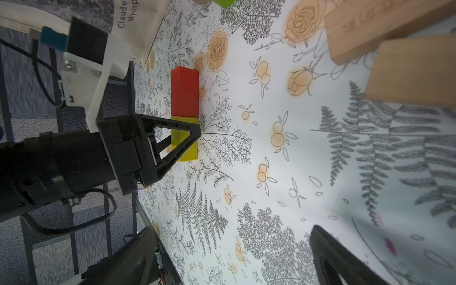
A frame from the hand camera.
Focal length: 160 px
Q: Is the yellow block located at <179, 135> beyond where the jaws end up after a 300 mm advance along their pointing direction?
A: No
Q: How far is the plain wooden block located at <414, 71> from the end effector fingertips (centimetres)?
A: 11.4 cm
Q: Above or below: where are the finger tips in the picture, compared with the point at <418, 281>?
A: Above
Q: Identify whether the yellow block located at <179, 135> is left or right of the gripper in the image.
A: Left
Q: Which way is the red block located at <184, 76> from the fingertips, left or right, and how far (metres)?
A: 0.062 m to the left
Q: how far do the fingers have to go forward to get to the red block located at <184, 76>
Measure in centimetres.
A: 16.2 cm
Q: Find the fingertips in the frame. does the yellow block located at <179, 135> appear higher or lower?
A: Higher
